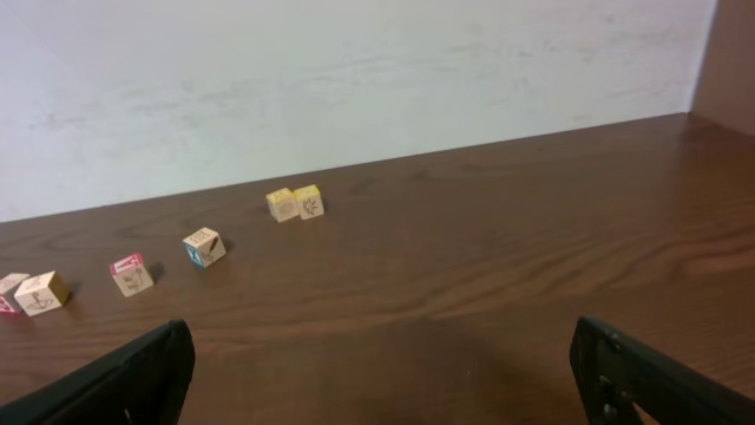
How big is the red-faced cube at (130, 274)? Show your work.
Physical size ≈ 4.0 cm
Edge pixels: (123, 258), (139, 292)
Apparent size = √((139 - 123)² + (292 - 258)²) = 38 px
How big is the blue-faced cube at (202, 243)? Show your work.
Physical size ≈ 4.1 cm
Edge pixels: (195, 231), (214, 262)
Apparent size = √((214 - 195)² + (262 - 231)²) = 36 px
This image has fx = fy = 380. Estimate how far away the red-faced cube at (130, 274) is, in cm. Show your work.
Distance = focal length × physical size / apparent size = 380 × 4.0 / 38 = 40.0 cm
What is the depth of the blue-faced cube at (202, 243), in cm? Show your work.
Distance = focal length × physical size / apparent size = 380 × 4.1 / 36 = 43.3 cm
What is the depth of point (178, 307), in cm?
37.6
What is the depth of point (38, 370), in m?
0.331
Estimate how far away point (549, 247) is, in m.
0.375
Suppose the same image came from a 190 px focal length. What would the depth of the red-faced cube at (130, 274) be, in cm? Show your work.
Distance = focal length × physical size / apparent size = 190 × 4.0 / 38 = 20.0 cm
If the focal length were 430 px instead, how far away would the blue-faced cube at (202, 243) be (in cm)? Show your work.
Distance = focal length × physical size / apparent size = 430 × 4.1 / 36 = 49.0 cm
